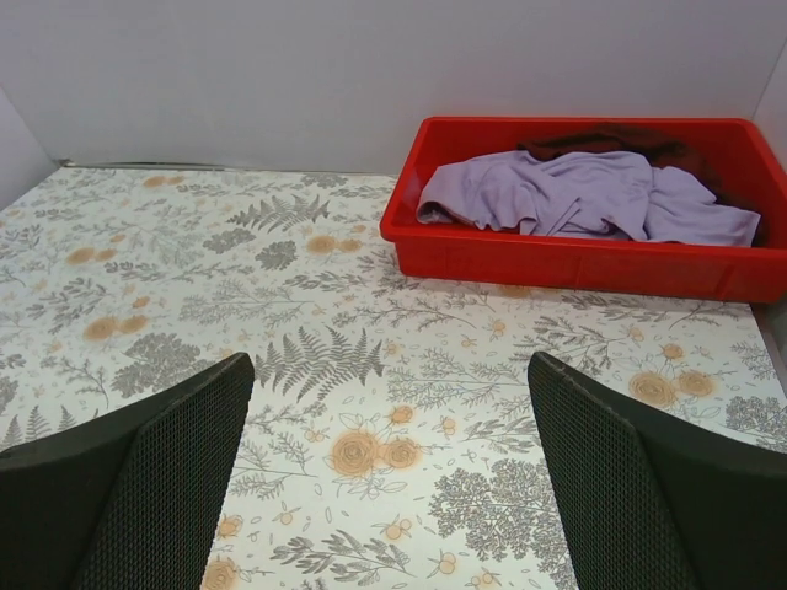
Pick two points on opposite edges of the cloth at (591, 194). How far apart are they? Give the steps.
True size ≈ 34.8 cm
Edge pixels: (426, 186), (714, 200)
Size in pixels = sqrt((714 - 426)^2 + (200 - 186)^2) = 288 px
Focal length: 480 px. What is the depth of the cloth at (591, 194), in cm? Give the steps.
Distance from the camera = focal length * true size / size in pixels = 480 * 34.8 / 288 = 58.0 cm
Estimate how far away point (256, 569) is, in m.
0.37
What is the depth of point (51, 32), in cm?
77.2
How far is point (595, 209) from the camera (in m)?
0.56
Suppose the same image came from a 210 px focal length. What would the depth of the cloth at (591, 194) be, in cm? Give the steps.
Distance from the camera = focal length * true size / size in pixels = 210 * 34.8 / 288 = 25.4 cm
